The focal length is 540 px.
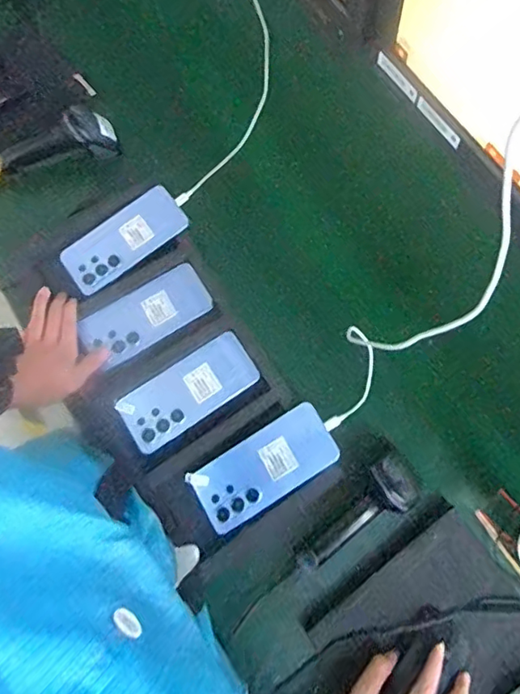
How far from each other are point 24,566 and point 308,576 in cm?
40.7

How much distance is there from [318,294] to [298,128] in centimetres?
21.5

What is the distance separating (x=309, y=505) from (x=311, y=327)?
0.211 m

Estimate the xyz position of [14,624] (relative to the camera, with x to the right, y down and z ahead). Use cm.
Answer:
(-11.3, 12.5, 28.7)

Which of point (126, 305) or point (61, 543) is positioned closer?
point (61, 543)

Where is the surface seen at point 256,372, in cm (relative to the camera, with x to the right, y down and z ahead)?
(-0.2, 2.9, 70.7)

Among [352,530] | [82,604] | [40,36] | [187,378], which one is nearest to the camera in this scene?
[82,604]

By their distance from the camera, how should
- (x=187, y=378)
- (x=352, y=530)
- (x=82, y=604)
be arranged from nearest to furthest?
1. (x=82, y=604)
2. (x=352, y=530)
3. (x=187, y=378)

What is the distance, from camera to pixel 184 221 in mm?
726

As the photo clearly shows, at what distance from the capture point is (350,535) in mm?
645

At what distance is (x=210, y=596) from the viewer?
0.656 meters

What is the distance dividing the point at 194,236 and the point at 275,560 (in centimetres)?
40.9

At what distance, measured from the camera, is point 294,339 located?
0.703 m

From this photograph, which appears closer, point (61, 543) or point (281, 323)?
point (61, 543)

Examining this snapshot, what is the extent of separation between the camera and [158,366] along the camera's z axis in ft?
2.345

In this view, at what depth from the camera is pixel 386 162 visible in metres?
0.630

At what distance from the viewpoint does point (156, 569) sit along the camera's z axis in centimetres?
42.8

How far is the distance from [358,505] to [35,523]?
0.400 m

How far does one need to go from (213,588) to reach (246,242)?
408 mm

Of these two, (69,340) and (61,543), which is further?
(69,340)

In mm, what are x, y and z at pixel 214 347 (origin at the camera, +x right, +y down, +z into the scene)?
(-57, -4, 716)

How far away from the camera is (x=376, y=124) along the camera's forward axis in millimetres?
612

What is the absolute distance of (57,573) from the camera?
325mm
